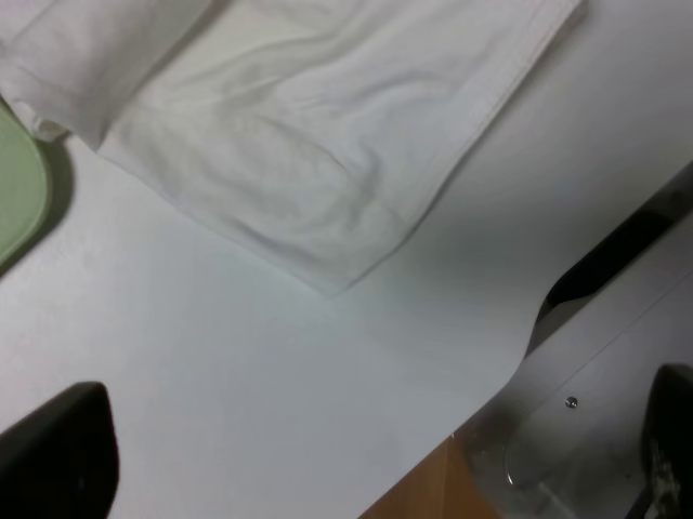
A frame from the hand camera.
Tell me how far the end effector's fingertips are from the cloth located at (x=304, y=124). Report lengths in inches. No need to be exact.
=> About 8 inches straight-line.
